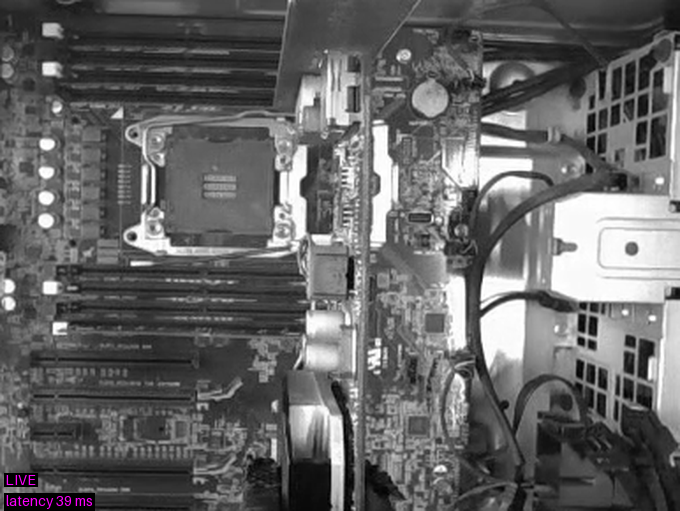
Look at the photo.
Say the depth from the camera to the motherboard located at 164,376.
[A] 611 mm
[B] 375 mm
B

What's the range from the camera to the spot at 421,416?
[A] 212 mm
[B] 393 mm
B

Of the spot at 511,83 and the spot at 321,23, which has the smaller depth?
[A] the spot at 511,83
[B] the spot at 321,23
B

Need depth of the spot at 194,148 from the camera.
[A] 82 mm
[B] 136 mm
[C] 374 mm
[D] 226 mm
C

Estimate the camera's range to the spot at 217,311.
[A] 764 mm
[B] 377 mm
B

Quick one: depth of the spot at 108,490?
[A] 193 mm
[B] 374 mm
B

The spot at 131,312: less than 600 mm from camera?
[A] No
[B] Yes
B

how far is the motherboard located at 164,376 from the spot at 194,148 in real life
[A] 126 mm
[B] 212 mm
A

